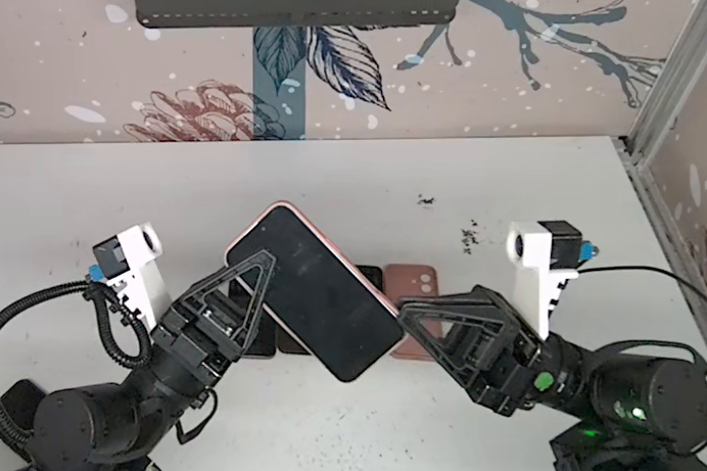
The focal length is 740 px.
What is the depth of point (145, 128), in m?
1.276
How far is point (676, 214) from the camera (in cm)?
119.8
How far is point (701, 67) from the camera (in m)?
1.137
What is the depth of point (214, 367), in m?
0.572
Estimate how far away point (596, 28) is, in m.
1.125
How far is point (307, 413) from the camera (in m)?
0.946
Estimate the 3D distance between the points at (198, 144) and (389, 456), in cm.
62.3
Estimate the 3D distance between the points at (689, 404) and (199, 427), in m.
0.371
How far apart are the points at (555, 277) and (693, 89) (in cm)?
79.5
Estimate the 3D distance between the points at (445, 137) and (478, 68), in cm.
12.6
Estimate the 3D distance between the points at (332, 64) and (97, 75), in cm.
37.9
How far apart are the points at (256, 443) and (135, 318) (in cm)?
36.7
